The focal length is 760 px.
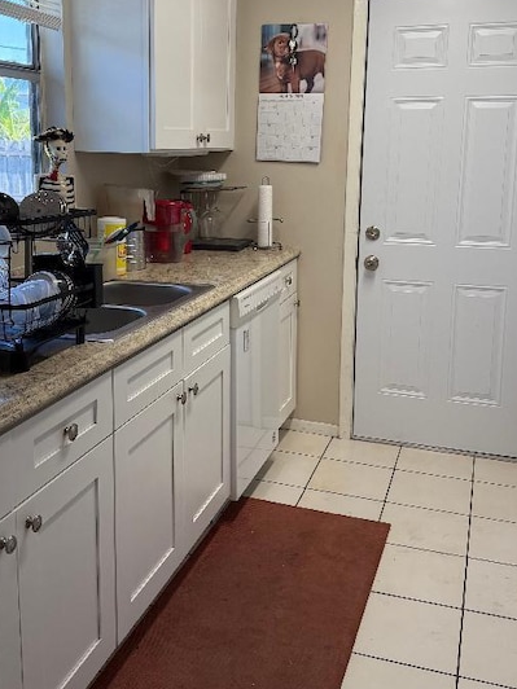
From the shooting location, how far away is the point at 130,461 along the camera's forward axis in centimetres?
206

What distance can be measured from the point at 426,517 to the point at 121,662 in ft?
4.61

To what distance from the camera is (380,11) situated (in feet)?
11.0

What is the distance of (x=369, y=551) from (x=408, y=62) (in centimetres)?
209

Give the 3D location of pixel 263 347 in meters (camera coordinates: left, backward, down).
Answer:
(-0.02, -3.21, 0.01)

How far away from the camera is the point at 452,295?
357 cm

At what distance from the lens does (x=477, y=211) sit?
3.45 metres

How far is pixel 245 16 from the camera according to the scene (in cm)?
351

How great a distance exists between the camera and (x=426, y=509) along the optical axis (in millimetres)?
3194

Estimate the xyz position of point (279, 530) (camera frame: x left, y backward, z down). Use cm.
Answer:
(-7, -297, 70)

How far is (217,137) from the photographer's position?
11.2 feet

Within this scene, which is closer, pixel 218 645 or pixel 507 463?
pixel 218 645

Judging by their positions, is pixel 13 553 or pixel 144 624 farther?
pixel 144 624

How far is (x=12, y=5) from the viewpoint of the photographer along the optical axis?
7.68ft

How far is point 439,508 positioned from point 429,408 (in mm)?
642

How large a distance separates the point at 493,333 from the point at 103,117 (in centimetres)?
200

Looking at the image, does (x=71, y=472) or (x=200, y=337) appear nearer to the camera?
(x=71, y=472)

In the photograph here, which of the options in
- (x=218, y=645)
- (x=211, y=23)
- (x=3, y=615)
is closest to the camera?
(x=3, y=615)

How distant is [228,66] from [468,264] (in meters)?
1.44

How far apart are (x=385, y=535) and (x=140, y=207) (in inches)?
63.6

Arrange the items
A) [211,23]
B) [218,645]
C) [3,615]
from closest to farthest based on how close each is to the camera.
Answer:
[3,615] → [218,645] → [211,23]

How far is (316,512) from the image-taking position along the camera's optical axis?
10.3 feet

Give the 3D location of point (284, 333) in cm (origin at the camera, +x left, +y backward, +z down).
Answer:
(-12, -354, -5)
